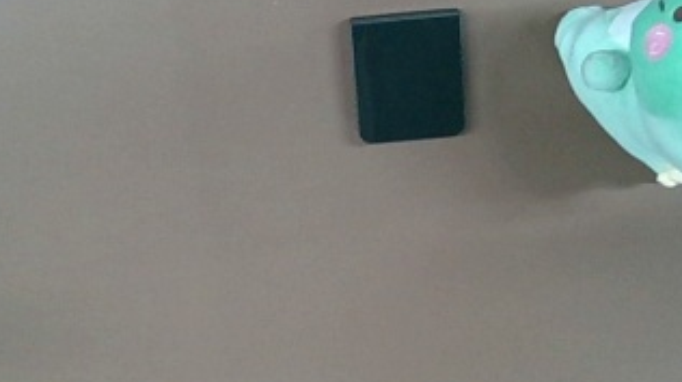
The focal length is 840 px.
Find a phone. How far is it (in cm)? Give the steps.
Location: (406, 76)
Endpoints: (405, 14), (415, 141)
Size in the image = sqrt((415 - 405)^2 + (141 - 14)^2) = 127 px
Real size: about 8.4 cm
Depth = focal length * real size / size in the image = 840 * 8.4 / 127 = 55.6 cm
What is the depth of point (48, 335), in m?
0.625
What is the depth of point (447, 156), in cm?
57.6
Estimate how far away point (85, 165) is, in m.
0.590
